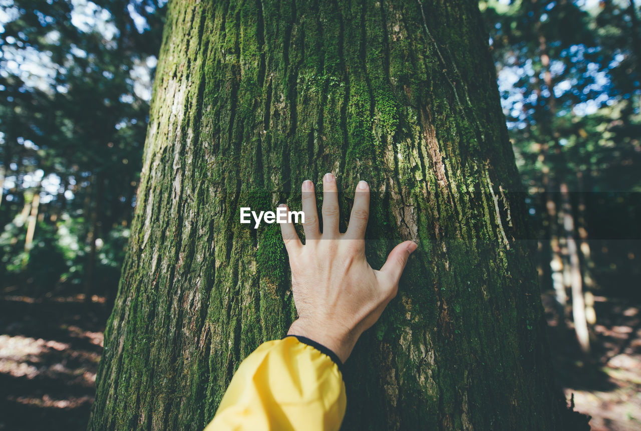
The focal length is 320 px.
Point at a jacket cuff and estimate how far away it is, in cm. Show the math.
Location: (320, 350)
Endpoints: (286, 335), (343, 366)
Size in pixels = √((343 - 286)² + (366 - 335)²) = 65 px
Physical size ≈ 7.0 cm
Depth = focal length × physical size / size in pixels = 320 × 7.0 / 65 = 34.5 cm
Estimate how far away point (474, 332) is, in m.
0.389
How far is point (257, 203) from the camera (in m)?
0.422
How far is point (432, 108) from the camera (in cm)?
43.8
